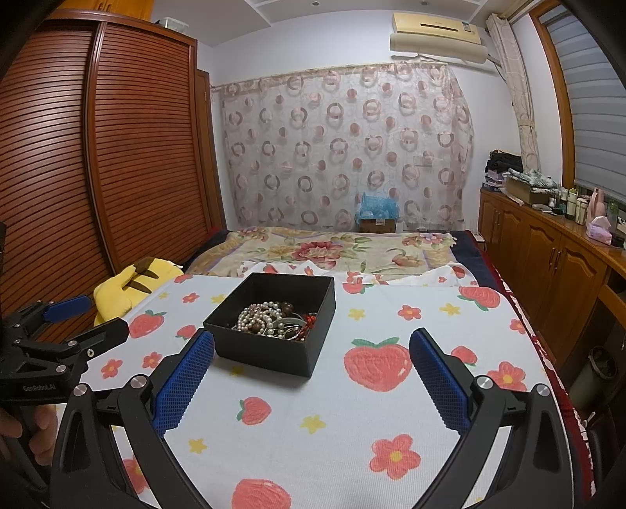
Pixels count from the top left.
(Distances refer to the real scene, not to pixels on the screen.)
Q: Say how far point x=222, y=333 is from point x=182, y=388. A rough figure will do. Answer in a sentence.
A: The vector from point x=222, y=333 to point x=182, y=388 has a length of 7 in.
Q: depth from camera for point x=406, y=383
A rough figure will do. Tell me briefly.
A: The depth of point x=406, y=383 is 9 in.
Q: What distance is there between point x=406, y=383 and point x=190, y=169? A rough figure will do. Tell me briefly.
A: The distance from point x=406, y=383 to point x=190, y=169 is 55 in.
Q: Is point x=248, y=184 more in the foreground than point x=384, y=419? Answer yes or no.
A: No
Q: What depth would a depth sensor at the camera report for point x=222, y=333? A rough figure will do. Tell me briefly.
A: Measured from the camera, point x=222, y=333 is 10 in away.
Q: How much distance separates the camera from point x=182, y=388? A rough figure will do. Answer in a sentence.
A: Relative to the camera, point x=182, y=388 sits at a depth of 3 in.
